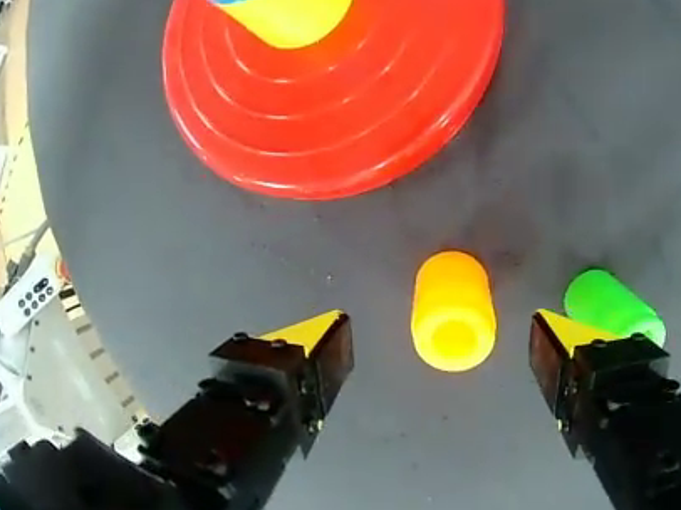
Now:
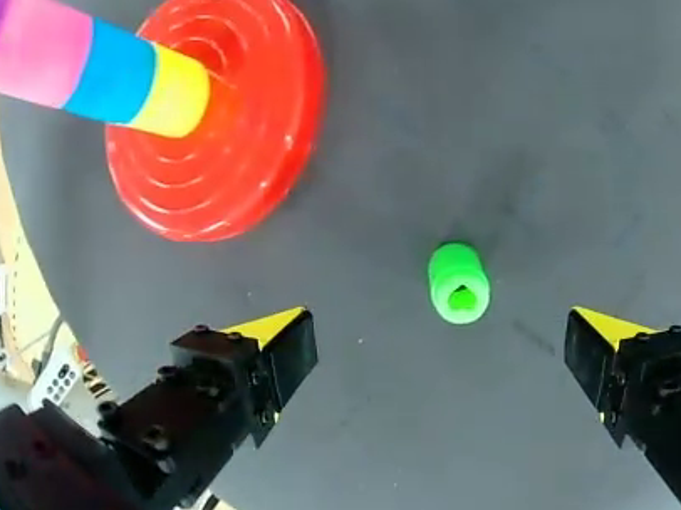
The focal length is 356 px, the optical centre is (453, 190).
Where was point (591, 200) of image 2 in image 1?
out of view
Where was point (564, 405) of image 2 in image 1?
hidden
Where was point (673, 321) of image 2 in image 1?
out of view
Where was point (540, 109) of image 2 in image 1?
out of view
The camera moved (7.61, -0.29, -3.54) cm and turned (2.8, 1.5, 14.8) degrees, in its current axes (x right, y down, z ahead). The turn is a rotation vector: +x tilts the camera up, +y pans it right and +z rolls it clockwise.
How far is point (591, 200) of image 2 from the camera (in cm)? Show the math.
Same point in image 1: out of view, so can't triangulate
Depth by eye ≈ 20.0 cm
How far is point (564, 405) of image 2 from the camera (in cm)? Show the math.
Same point in image 1: hidden, so can't triangulate
Depth by eye ≈ 20.1 cm
